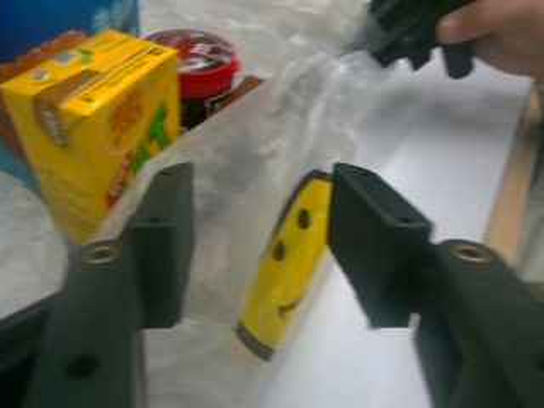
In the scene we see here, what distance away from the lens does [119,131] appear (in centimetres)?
14.5

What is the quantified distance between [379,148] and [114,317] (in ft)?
0.98

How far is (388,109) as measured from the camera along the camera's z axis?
0.37m

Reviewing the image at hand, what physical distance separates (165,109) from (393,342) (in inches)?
6.67

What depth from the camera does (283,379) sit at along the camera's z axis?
0.589ft

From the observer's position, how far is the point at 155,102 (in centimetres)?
16.5

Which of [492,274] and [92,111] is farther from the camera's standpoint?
[92,111]

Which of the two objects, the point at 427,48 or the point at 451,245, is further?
the point at 427,48

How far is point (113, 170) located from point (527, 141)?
1.240 feet

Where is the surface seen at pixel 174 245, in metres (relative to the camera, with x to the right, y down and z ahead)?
(-0.022, 0.009, 0.079)

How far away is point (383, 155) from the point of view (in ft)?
1.04

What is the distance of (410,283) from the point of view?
0.273 feet

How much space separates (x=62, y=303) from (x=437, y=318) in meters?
0.07

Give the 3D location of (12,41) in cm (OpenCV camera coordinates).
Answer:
(-10.7, -6.8, 14.2)

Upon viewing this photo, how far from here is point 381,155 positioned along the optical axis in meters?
0.32

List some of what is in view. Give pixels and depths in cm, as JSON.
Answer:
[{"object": "juice box", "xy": [89, 119], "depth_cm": 12.5}]

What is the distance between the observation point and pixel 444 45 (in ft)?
1.03

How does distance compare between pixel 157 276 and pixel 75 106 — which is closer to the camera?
pixel 157 276
